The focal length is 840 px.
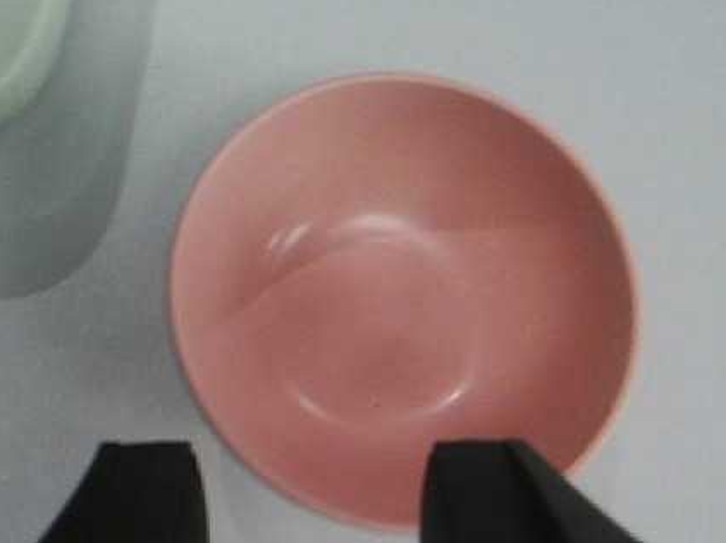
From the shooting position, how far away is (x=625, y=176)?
0.33 meters

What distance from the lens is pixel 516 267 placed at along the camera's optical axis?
26.7cm

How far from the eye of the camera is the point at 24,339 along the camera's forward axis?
28.2 centimetres

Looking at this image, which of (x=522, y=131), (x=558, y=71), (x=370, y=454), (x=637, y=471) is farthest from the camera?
(x=558, y=71)

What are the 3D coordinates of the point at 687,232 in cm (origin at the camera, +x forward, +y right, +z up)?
(32.6, 11.9, 1.4)

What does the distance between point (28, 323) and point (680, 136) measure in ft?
0.82

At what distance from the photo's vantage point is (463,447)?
0.361ft

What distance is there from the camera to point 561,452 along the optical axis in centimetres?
24.3

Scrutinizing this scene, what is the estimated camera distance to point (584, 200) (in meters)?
0.26

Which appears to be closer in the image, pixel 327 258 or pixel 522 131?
pixel 522 131

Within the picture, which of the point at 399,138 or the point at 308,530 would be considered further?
the point at 308,530

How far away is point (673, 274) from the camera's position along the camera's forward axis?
322mm

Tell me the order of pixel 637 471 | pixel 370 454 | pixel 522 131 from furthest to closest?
pixel 637 471
pixel 370 454
pixel 522 131

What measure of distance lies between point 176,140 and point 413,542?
0.16 meters

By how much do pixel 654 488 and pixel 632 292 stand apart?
9.4cm

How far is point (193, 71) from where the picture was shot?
311mm

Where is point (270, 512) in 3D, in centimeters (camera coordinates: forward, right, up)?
(28.2, -3.1, -8.1)

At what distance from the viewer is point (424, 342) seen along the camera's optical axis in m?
0.28

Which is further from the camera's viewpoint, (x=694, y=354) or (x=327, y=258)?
(x=694, y=354)

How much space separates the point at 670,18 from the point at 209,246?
0.689ft

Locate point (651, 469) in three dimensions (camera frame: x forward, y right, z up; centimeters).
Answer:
(30.4, 9.9, -6.9)

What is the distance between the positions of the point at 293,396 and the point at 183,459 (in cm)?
17.9

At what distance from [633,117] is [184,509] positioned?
281mm
